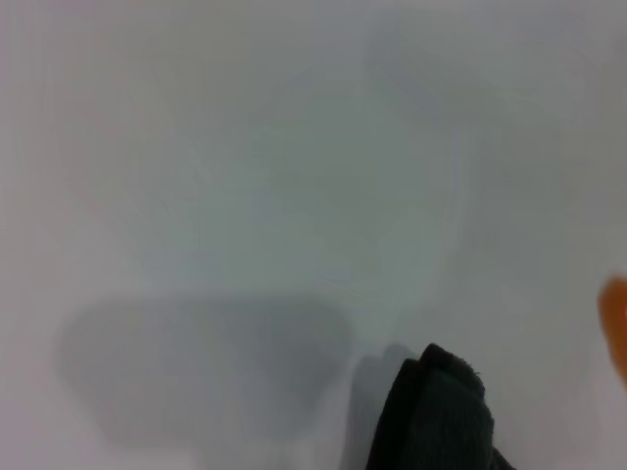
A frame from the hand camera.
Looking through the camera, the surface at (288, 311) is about 0.23 metres away.
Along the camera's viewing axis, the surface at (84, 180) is 0.25 metres out.
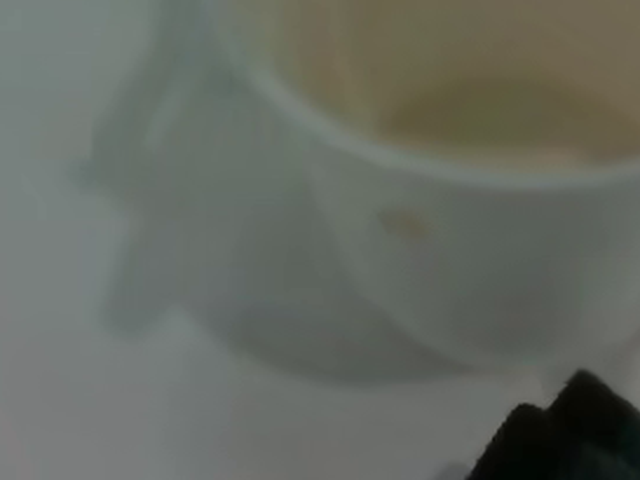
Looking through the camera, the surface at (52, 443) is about 0.23 metres away.
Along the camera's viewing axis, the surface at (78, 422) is 0.23 metres out.
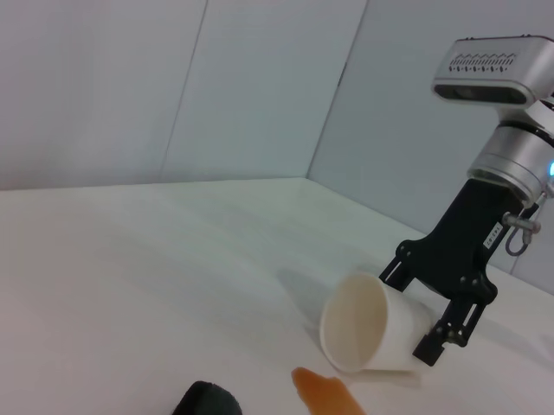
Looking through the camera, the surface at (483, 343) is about 0.55 metres away.
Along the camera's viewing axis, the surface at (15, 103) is 0.47 metres out.
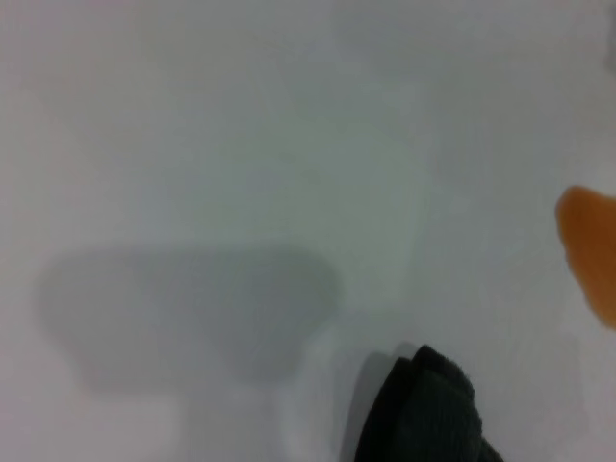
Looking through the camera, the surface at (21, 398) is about 0.20 metres away.
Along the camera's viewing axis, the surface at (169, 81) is 0.24 metres out.
